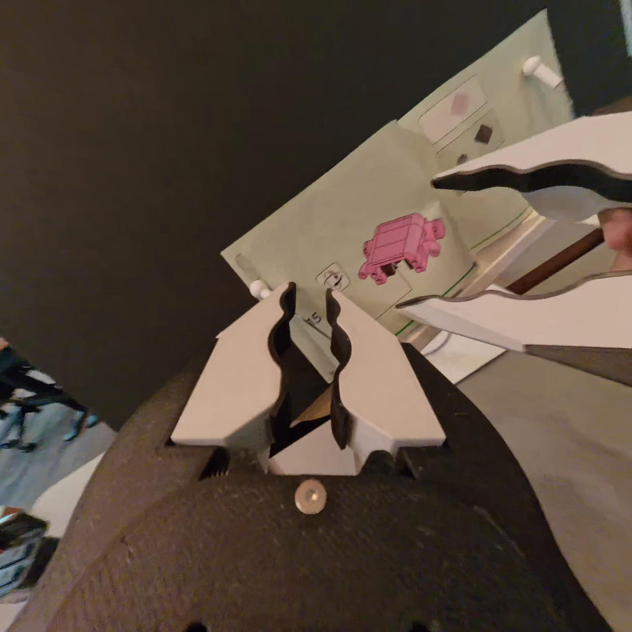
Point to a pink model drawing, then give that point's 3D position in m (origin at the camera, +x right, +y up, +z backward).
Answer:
(400, 246), at (0.051, 0.042, -0.161)

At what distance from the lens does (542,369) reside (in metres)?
0.251

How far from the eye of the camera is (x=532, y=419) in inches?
9.04

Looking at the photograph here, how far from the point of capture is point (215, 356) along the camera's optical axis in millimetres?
88

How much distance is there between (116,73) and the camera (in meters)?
0.121

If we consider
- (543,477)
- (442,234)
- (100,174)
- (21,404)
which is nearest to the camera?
(100,174)

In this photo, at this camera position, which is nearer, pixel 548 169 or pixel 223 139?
pixel 548 169

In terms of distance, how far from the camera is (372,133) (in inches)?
6.12

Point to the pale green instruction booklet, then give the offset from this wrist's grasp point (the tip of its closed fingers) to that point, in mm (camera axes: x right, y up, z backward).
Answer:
[325, 222], offset (5, 39, 1)

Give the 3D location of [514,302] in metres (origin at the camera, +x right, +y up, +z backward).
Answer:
(0.080, 0.006, -0.107)

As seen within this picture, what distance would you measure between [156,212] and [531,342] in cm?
17.8

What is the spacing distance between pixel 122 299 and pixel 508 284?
0.387 metres

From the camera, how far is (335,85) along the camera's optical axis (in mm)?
146

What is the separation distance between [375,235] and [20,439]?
310.8cm

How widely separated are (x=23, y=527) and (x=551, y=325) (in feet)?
1.865

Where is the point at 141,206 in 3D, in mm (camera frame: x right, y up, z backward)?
(-87, 55, -133)

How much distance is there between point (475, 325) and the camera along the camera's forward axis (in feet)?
0.380

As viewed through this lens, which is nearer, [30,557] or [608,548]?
[608,548]

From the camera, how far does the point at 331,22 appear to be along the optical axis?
0.141 meters
